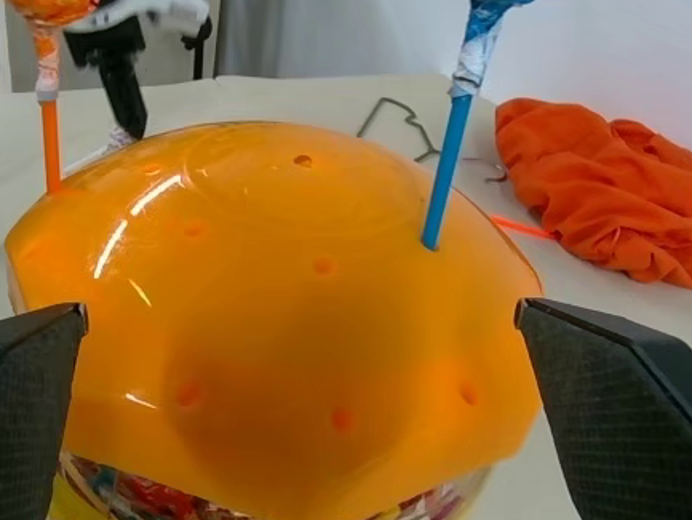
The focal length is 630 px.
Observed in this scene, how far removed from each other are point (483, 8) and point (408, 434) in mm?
82

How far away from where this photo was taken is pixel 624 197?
0.568m

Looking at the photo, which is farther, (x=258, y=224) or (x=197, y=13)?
(x=197, y=13)

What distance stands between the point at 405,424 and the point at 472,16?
0.080m

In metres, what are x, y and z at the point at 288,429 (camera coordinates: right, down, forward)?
(-0.011, 0.032, 0.117)

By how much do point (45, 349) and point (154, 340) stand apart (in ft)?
0.144

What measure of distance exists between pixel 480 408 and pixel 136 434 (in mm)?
69

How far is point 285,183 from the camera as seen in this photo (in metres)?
0.155

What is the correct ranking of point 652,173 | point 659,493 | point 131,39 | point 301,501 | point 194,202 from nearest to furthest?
point 659,493 → point 301,501 → point 194,202 → point 131,39 → point 652,173

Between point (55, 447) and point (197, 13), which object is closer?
point (55, 447)

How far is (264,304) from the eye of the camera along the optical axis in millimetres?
128

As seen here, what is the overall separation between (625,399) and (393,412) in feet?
0.169

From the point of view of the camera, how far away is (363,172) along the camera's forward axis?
0.167 m

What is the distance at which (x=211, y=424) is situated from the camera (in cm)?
11.6

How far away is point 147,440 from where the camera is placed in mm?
116

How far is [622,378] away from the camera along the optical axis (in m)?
0.079

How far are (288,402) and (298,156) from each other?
0.239ft

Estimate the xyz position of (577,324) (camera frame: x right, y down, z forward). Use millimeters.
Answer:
(32, 9, 91)

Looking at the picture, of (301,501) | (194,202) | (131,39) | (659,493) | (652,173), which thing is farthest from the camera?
(652,173)

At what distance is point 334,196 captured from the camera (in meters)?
0.154

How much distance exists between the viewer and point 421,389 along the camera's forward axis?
4.94 inches

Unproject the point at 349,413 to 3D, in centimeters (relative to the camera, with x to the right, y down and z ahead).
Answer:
(0.0, 2.9, 11.9)

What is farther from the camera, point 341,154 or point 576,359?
point 341,154
